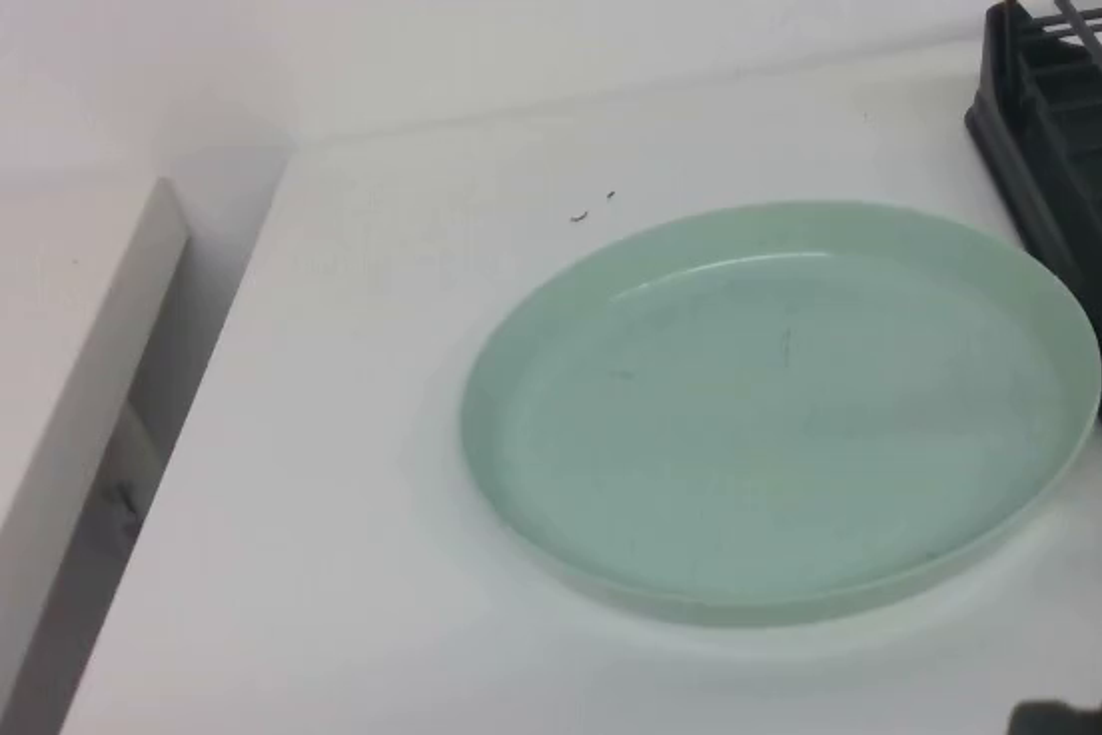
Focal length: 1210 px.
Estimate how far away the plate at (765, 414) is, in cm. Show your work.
Real size ≈ 20.6 cm
Opposite edges: (462, 412), (1095, 412)
Size in pixels = 1095 − 462 = 633 px
Distance = focal length × real size ÷ size in pixels = 1210 × 20.6 ÷ 633 = 39.4 cm
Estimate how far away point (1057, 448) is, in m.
0.37
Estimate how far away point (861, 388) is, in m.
0.42
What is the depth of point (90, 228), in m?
0.56
